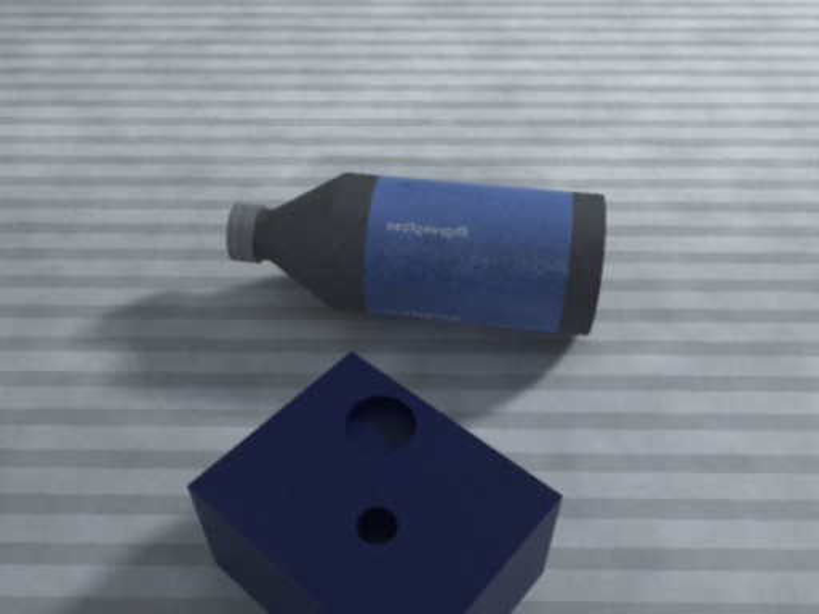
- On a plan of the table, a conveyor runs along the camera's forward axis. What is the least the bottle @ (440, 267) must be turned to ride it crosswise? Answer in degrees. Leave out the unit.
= 8
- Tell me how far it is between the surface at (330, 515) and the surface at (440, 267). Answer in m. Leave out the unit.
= 0.134
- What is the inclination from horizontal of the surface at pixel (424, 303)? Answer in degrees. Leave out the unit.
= 84
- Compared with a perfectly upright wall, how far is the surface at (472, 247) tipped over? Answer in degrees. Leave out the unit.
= 47
